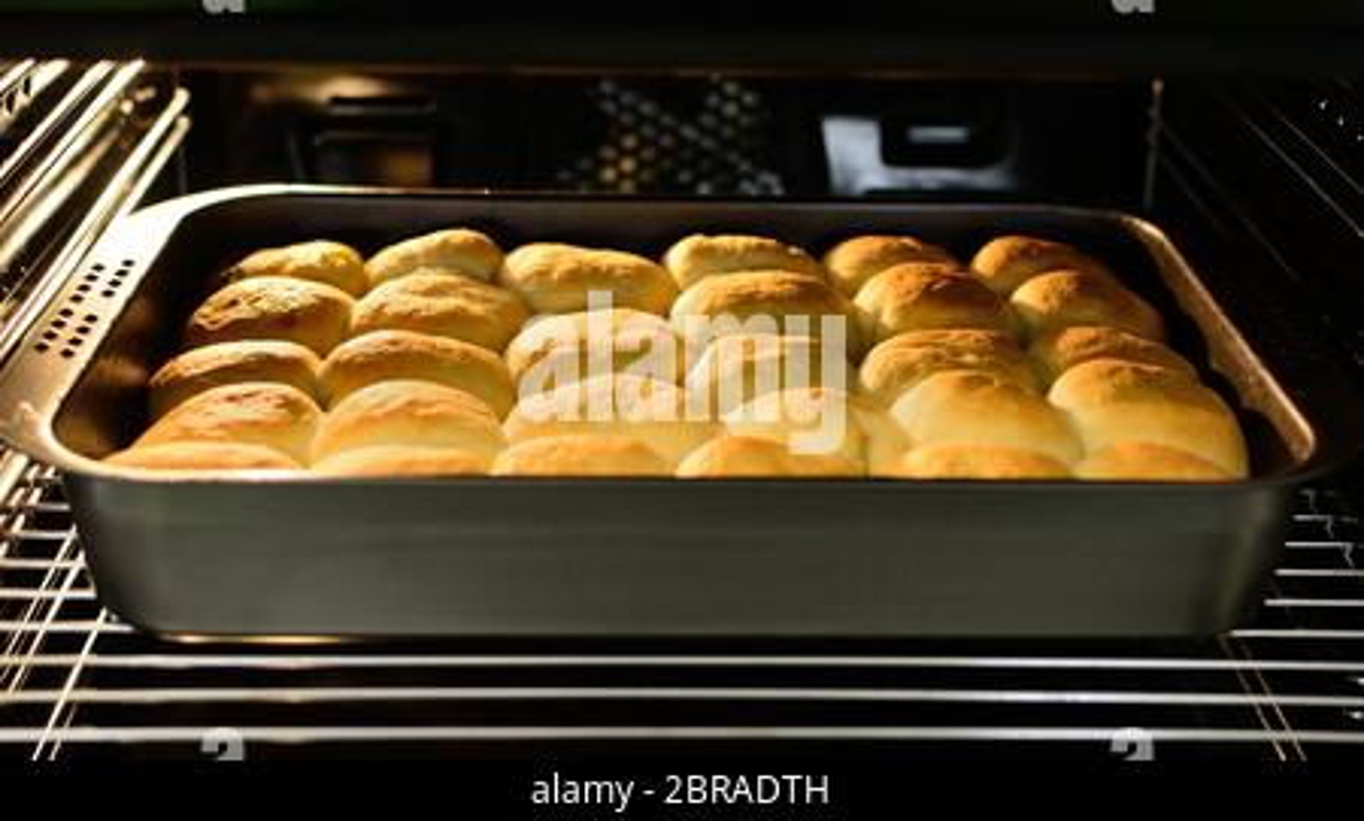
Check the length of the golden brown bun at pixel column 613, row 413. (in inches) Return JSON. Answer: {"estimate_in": 2.5}
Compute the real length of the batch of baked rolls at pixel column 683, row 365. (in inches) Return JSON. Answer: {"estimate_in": 13.7}
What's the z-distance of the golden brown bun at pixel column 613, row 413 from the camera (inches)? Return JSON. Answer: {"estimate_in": 34.0}
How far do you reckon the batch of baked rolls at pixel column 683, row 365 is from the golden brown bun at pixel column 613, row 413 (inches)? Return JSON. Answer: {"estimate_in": 2.4}
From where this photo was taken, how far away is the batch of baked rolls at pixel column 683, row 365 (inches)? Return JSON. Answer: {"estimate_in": 36.1}
